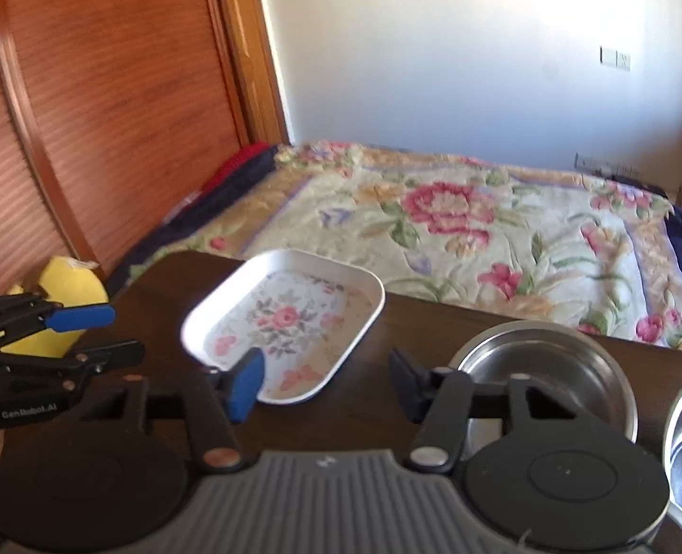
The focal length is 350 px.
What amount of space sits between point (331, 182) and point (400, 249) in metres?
0.387

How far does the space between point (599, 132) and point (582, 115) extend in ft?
0.427

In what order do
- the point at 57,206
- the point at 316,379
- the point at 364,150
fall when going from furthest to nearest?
the point at 364,150, the point at 57,206, the point at 316,379

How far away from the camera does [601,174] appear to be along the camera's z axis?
1.432 meters

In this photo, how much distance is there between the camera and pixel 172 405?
0.075 m

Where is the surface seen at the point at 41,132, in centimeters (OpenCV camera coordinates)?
(-64.8, -31.3, 50.0)

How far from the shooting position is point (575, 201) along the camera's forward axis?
0.848 metres

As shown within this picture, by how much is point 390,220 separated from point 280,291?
600 millimetres

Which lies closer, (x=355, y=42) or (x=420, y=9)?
(x=420, y=9)

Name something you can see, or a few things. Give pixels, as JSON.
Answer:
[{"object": "steel bowl", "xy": [549, 374]}]

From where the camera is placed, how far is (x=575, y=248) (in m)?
0.710

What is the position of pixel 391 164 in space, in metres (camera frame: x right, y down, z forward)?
(0.173, -0.380, 1.140)

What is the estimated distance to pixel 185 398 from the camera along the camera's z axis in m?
0.074

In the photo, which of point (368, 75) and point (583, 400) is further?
point (368, 75)

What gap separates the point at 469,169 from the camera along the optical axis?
1054mm

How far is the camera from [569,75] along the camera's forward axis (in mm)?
1215

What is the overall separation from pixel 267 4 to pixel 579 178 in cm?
186.2

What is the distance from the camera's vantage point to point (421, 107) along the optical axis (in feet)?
5.519
